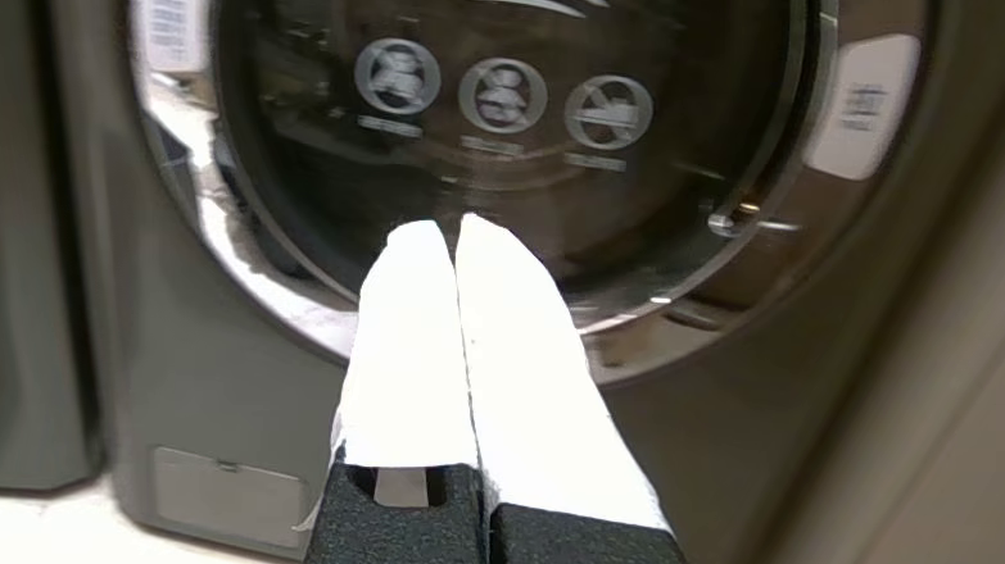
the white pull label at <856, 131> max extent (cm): 10
